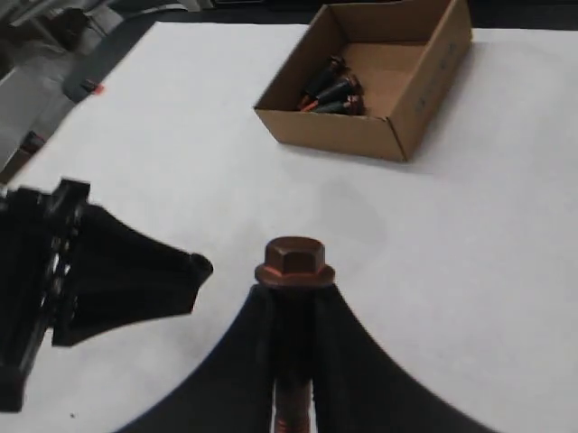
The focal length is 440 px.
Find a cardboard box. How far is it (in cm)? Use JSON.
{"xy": [424, 72], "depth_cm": 34.5}
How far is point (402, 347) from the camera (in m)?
0.267
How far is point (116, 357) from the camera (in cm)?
37.2
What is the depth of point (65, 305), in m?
0.226
